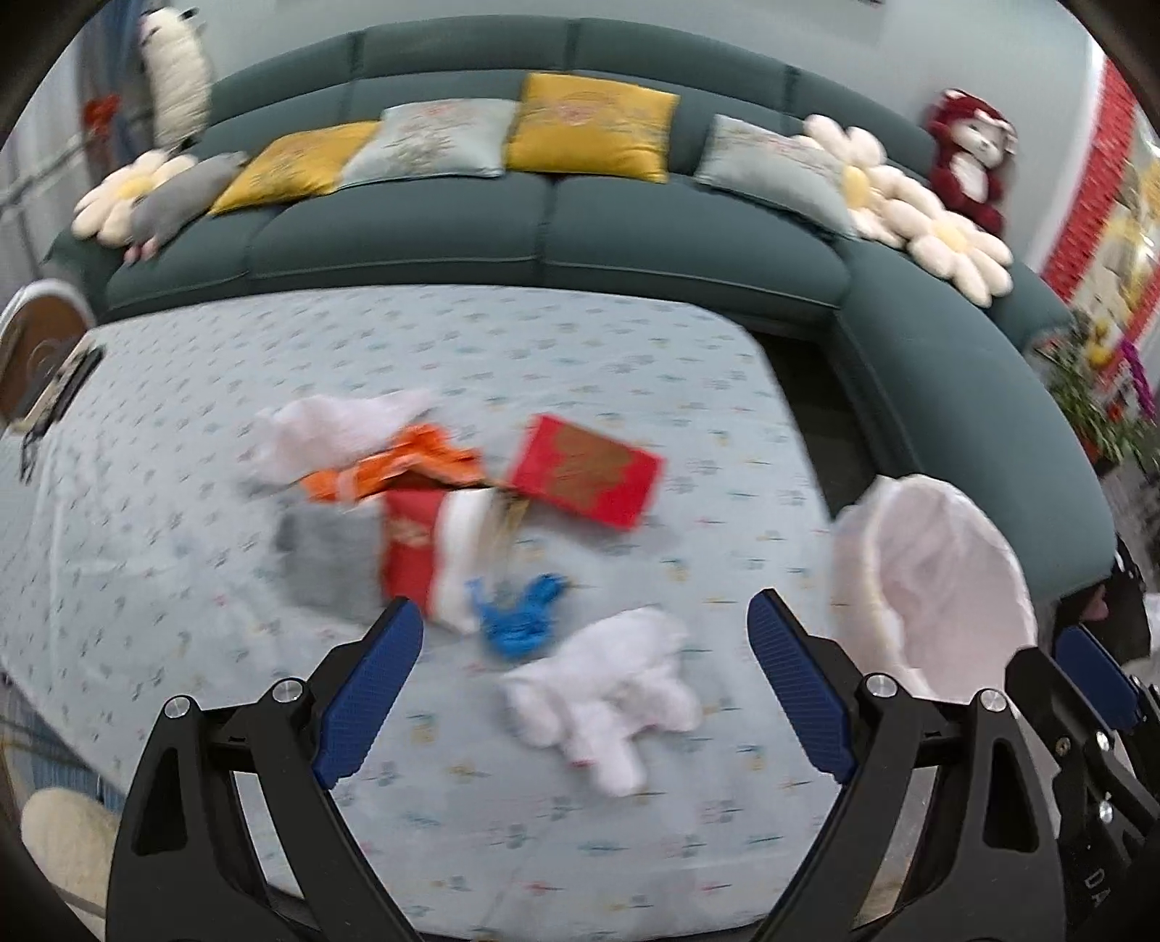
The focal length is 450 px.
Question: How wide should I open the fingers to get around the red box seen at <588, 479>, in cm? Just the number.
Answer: 5.6

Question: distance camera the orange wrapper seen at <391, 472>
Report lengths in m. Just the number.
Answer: 0.243

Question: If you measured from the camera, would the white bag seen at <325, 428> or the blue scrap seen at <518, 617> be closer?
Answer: blue scrap

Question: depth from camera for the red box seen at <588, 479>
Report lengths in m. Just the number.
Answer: 0.288

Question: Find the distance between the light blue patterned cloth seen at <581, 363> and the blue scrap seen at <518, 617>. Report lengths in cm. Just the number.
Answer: 25.1

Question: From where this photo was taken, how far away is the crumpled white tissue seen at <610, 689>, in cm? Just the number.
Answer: 22.7

